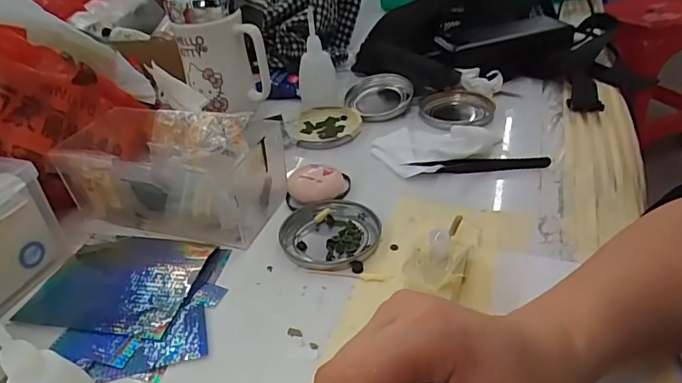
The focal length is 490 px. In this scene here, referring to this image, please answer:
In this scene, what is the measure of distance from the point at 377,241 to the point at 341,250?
2.9 cm

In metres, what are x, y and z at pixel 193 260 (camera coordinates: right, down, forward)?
(-0.115, 0.054, 0.377)

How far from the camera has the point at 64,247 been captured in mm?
400

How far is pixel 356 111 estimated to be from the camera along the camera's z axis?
56.2 centimetres

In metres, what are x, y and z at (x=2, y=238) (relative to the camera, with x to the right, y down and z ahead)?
(-0.246, 0.034, 0.347)

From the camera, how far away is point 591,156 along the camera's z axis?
45.6 cm

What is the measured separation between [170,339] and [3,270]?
0.143 metres

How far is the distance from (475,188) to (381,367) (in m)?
0.308

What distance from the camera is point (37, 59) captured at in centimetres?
38.4

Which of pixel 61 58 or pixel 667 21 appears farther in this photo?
pixel 667 21

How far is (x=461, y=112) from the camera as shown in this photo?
0.567m

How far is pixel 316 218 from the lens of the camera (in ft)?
1.357

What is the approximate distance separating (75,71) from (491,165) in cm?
36.6

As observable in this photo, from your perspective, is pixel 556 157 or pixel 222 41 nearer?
pixel 556 157

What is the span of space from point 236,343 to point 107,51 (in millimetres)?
323

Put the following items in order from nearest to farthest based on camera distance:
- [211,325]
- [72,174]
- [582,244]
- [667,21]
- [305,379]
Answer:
[305,379] → [211,325] → [582,244] → [72,174] → [667,21]

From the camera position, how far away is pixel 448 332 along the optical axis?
171mm

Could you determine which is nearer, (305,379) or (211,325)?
(305,379)

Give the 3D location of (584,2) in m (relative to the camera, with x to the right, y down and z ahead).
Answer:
(0.377, -0.291, 0.809)

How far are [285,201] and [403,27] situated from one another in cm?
38.9

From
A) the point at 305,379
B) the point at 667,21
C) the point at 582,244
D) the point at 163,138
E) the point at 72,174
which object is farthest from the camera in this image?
the point at 667,21

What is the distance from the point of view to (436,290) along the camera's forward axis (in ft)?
0.975

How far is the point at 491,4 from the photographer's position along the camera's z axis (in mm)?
748
